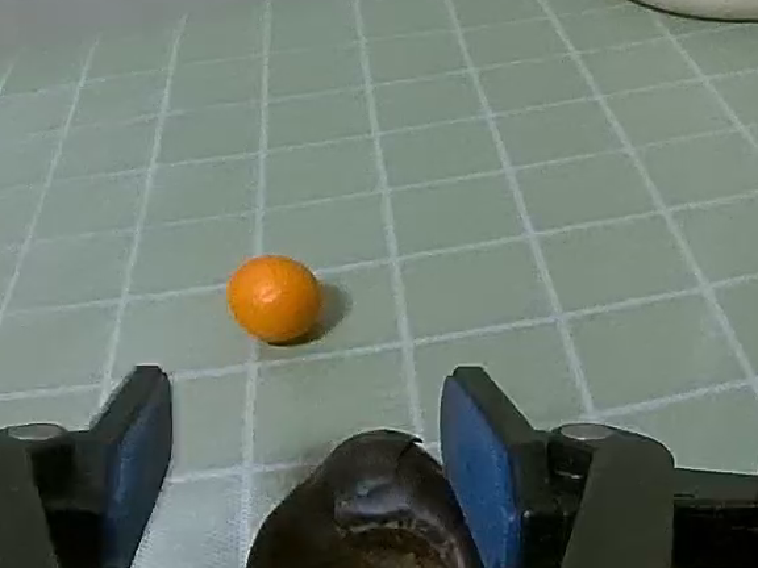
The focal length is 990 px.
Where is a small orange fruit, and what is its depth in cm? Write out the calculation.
Position in the image: (278, 299)
Opposite edges: (228, 299), (321, 299)
Size in pixels = 321 − 228 = 93 px
Physical size ≈ 2.2 cm
Depth = focal length × physical size ÷ size in pixels = 990 × 2.2 ÷ 93 = 23.4 cm
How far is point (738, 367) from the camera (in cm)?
19.8
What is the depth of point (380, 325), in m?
0.24
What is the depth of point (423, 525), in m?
0.13
